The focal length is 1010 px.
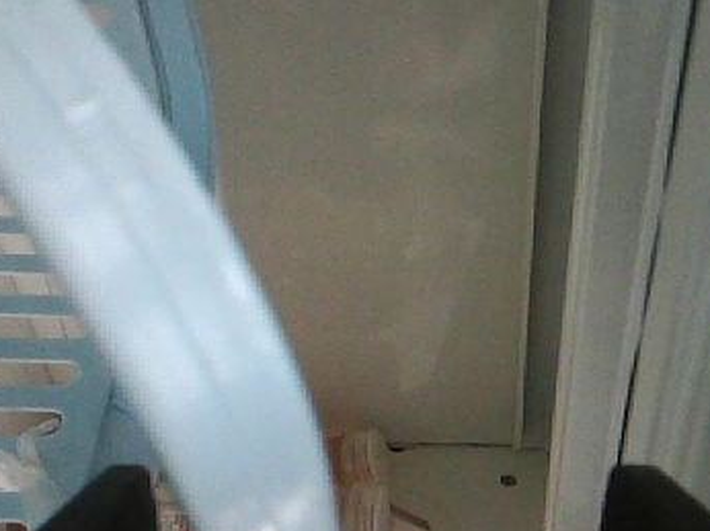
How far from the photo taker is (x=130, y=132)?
0.286 feet

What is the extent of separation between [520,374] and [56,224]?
1.656 ft

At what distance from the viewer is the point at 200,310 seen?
0.083 m

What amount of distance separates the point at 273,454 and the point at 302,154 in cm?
43.2

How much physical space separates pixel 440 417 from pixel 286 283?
5.20 inches

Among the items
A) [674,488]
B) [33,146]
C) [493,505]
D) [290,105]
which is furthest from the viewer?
[493,505]

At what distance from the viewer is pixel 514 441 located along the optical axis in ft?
1.959

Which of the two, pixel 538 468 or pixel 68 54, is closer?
pixel 68 54

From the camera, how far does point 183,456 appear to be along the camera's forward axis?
0.085 m

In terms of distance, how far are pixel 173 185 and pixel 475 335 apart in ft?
1.596

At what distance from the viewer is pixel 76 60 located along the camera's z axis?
0.087 m

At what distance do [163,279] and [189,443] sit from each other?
1.4 cm

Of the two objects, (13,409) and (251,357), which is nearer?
(251,357)

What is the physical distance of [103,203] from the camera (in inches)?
3.21

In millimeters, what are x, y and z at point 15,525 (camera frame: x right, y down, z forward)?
(-81, 62, 243)

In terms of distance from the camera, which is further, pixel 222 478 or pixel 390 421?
pixel 390 421

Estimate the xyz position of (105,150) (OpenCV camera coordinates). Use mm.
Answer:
(-20, -9, 84)

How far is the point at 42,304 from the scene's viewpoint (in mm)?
302

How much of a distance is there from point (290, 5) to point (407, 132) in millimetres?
83

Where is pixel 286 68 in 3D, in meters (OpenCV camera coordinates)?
(-0.033, -0.093, 0.482)

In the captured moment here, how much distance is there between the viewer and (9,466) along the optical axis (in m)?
0.255

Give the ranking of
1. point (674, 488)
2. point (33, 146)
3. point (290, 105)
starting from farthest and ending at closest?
point (290, 105)
point (674, 488)
point (33, 146)

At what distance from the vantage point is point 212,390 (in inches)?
3.29
